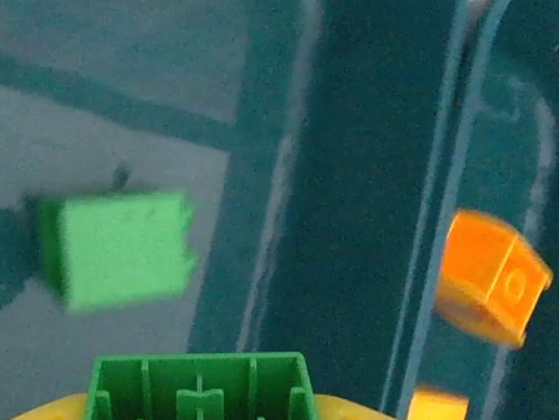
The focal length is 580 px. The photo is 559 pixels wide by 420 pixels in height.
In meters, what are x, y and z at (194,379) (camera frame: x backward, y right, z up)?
(-0.087, -0.013, -0.025)

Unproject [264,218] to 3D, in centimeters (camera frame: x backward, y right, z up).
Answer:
(-23.3, -0.6, -0.4)

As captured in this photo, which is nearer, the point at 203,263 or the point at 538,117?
the point at 203,263

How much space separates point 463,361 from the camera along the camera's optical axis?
0.310 meters

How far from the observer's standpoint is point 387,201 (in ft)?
0.667

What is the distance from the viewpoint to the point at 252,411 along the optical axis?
88mm

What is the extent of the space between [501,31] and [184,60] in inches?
5.81

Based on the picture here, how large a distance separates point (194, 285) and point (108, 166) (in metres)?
0.056

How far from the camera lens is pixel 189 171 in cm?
21.3

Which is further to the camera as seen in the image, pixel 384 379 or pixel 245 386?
pixel 384 379

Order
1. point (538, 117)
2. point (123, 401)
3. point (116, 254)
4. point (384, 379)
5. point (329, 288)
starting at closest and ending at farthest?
point (123, 401), point (116, 254), point (384, 379), point (329, 288), point (538, 117)

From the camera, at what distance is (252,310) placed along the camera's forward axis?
232 millimetres

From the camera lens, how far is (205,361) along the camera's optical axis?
0.284ft

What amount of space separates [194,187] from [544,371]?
21.3 cm

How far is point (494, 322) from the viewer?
26.1 cm

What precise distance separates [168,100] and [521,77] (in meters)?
0.187

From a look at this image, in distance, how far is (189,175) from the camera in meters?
0.213
